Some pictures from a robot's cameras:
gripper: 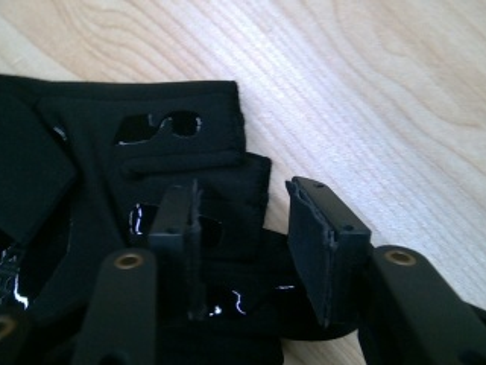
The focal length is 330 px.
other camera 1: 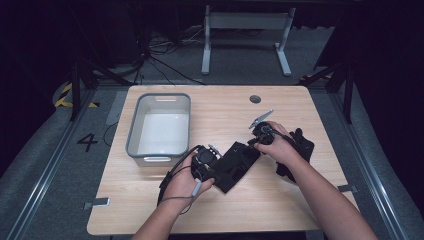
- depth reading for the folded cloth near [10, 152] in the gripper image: 9.6 centimetres.
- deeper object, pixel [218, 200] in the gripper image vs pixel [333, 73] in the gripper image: Pixel [333, 73] in the gripper image.
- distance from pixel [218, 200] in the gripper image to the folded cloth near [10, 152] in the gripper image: 6.6 centimetres.
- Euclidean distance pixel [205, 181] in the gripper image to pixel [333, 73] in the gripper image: 6.8 centimetres.
